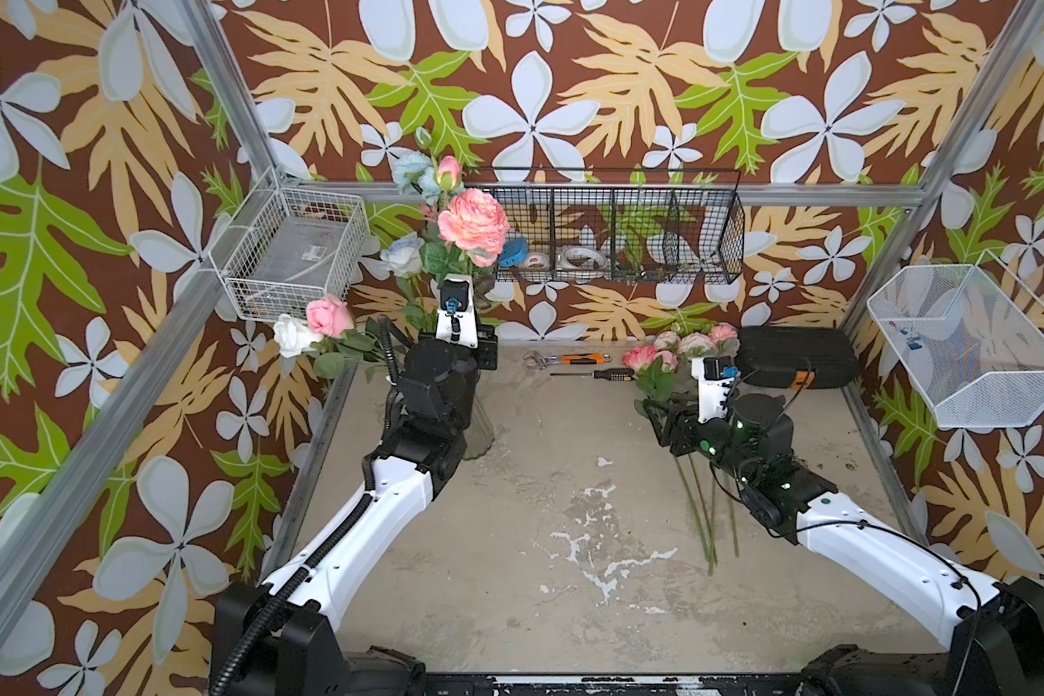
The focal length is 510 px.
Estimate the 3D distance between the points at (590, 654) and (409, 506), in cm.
45.1
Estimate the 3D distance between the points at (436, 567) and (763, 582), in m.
0.57
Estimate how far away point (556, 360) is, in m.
1.19
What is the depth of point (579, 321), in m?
1.24
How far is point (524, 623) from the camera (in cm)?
83.6
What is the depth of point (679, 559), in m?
0.91
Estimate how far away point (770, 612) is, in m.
0.85
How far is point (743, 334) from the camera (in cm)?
117.2
